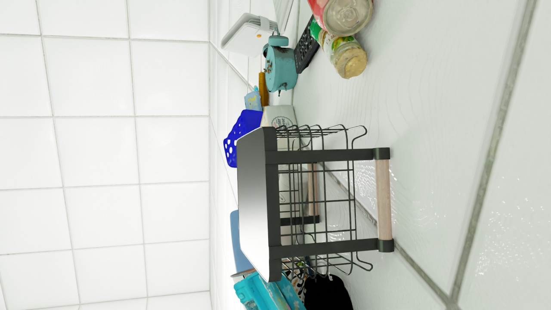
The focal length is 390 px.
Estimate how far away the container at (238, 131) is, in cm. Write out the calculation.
Endpoints: (261, 111), (229, 166)
Actual size ≈ 14.5 cm
Apparent size = √((261 − 229)² + (166 − 111)²) = 64 px
Distance from the camera = focal length × actual size / apparent size = 390 × 14.5 / 64 = 88.4 cm
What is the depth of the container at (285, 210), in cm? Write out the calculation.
Endpoints: (238, 202), (391, 203)
Actual size ≈ 19.5 cm
Apparent size = √((391 − 238)² + (203 − 202)²) = 153 px
Distance from the camera = focal length × actual size / apparent size = 390 × 19.5 / 153 = 49.7 cm
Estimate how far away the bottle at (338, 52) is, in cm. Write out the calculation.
Endpoints: (313, 19), (355, 76)
Actual size ≈ 8.7 cm
Apparent size = √((355 − 313)² + (76 − 19)²) = 71 px
Distance from the camera = focal length × actual size / apparent size = 390 × 8.7 / 71 = 47.8 cm
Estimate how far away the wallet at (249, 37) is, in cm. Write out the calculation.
Endpoints: (221, 47), (276, 23)
Actual size ≈ 13.2 cm
Apparent size = √((276 − 221)² + (47 − 23)²) = 60 px
Distance from the camera = focal length × actual size / apparent size = 390 × 13.2 / 60 = 85.8 cm
